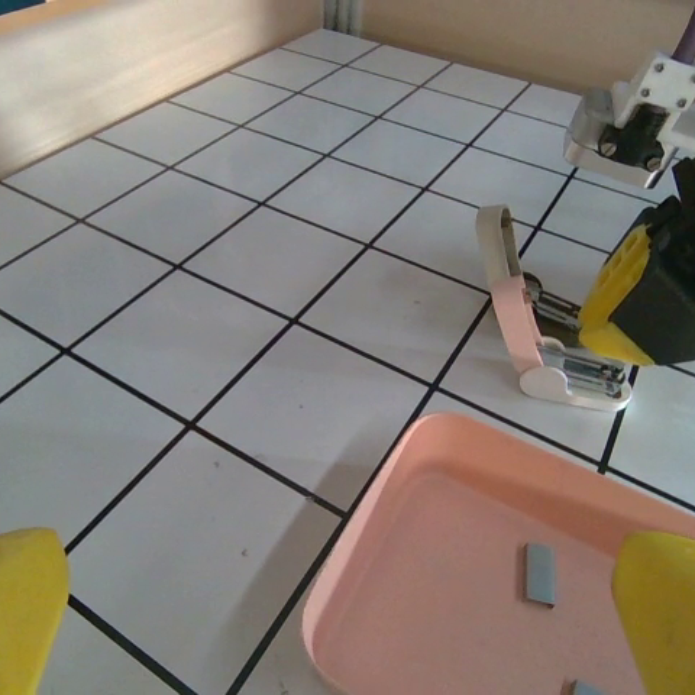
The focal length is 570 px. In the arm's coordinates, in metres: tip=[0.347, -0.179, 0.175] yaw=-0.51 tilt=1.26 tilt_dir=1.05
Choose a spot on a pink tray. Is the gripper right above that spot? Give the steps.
Pink tray: at (416, 608)
Going straight down, the gripper lands: below the image
Offset right in the image ≈ 0.039 m
Offset up in the image ≈ 0.056 m
Image right, in the arm's axes = (cos(yaw), sin(yaw)) = (cos(-0.51), sin(-0.51)) = (0.873, -0.488)
Image up, in the arm's axes = (-sin(yaw), cos(yaw)) = (0.488, 0.873)
Move = offset right × image right + offset up × image up = 0.039 × (0.873, -0.488) + 0.056 × (0.488, 0.873) = (0.061, 0.030) m
New position = tip + move = (0.347, -0.179) + (0.061, 0.030) = (0.408, -0.149) m
Length of the move = √(0.061² + 0.030²) = 0.068 m
Lined up (within 0.02 m)? 0.068 ≥ 0.02, so no
